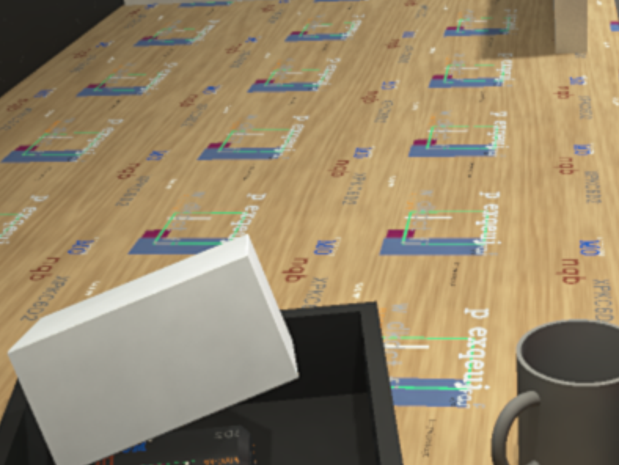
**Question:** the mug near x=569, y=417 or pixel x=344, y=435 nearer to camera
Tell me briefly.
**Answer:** I'd say the mug near x=569, y=417.

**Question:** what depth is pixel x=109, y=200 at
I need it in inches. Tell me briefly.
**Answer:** About 51.6 inches from the camera.

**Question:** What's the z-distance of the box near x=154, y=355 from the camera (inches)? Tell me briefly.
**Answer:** Around 27.3 inches.

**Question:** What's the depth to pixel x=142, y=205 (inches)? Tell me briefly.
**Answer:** That's 50.7 inches.

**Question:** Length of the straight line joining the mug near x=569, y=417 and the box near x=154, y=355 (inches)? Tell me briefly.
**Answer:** Around 10.3 inches, point to point.

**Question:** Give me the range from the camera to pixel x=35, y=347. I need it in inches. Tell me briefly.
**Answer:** Depth: 27.1 inches.

